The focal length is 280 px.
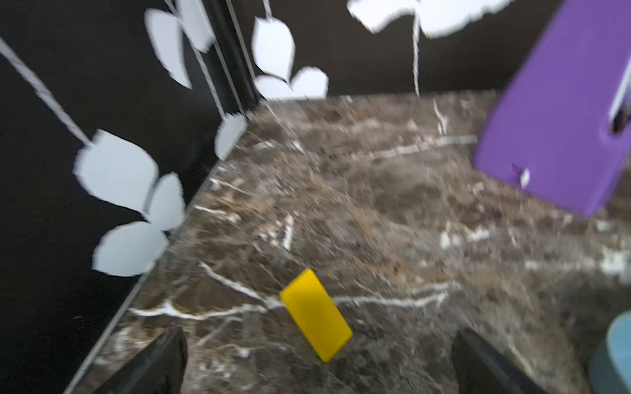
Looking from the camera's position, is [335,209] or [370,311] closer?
[370,311]

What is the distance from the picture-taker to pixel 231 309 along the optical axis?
9.68 inches

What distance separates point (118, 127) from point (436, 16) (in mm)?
408

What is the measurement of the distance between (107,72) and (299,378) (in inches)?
12.87

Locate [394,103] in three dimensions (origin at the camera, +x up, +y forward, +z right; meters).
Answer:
(0.131, 0.407, 0.117)

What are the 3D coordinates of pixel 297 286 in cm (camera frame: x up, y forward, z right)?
(-6.1, 20.5, -1.3)

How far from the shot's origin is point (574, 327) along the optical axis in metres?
0.194

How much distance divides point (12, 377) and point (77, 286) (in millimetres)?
71

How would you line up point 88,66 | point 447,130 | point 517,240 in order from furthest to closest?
point 447,130 → point 88,66 → point 517,240

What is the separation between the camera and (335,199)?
307mm

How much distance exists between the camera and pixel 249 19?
42.4 cm

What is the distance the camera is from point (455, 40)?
1.208 ft

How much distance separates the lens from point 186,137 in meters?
0.386

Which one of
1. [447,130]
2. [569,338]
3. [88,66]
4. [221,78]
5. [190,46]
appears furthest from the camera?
[221,78]

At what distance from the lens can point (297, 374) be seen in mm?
205

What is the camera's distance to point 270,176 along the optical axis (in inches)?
13.85

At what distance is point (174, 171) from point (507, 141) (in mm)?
387

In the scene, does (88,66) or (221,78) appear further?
(221,78)

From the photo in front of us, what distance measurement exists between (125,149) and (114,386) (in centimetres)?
29.9

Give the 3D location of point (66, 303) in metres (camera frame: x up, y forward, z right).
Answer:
(-0.093, 0.258, -0.232)

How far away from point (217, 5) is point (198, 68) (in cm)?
9.6

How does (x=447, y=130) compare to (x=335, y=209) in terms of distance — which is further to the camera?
(x=447, y=130)

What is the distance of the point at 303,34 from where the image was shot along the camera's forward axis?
0.417 m
